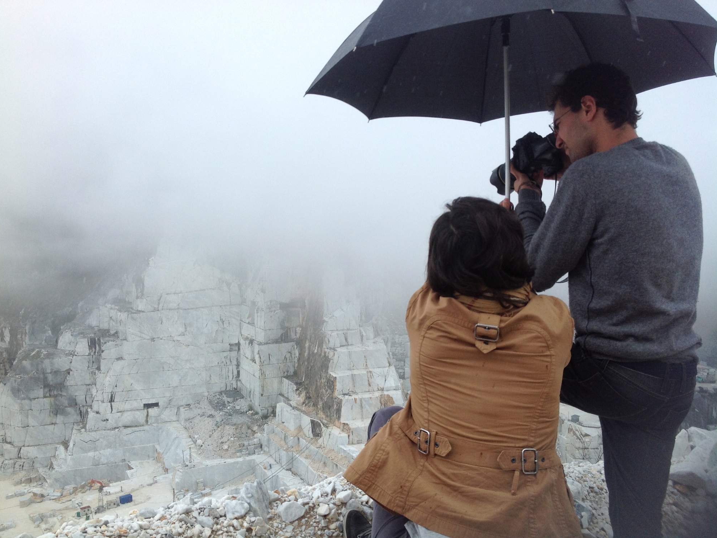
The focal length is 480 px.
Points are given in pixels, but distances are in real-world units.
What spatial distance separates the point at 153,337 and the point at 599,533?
803cm

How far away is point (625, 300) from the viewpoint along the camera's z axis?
767 mm

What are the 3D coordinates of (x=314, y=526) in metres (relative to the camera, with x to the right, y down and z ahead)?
(-0.13, 0.76, 1.41)

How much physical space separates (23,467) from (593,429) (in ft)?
27.2

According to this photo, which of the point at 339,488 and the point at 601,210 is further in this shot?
the point at 339,488

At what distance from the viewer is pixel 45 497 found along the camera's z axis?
21.1 feet

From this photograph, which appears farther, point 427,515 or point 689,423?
point 689,423

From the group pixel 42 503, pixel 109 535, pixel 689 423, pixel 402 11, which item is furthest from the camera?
pixel 42 503

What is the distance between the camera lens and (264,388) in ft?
26.1

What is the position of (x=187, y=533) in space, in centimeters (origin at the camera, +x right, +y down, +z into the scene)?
(-50, 77, 138)

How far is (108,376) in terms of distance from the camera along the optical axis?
314 inches

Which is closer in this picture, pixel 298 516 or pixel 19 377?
pixel 298 516

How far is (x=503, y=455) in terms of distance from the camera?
662 millimetres

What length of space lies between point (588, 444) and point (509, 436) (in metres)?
4.30

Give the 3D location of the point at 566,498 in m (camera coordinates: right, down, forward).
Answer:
(0.30, 0.34, 0.70)

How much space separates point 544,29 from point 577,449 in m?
4.10

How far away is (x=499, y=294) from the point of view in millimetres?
684

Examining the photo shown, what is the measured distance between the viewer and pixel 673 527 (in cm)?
135

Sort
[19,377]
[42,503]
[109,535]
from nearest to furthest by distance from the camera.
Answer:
[109,535], [42,503], [19,377]

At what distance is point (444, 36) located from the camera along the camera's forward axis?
1.23m

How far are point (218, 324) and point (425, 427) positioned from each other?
27.3ft

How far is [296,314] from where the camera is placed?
8210 millimetres

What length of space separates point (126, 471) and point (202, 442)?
123 cm
